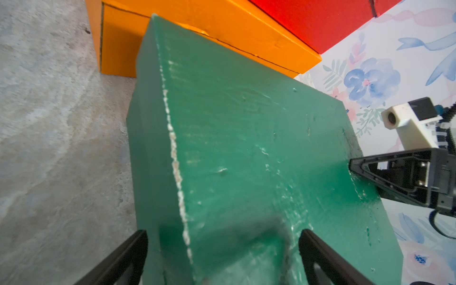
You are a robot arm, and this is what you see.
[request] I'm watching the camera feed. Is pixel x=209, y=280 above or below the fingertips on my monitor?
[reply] below
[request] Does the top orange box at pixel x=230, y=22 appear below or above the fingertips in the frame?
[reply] above
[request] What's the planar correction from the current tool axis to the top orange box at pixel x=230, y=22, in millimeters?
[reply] 5 millimeters to the right and 119 millimeters up
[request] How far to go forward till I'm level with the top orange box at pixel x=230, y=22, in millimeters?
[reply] approximately 131 millimeters
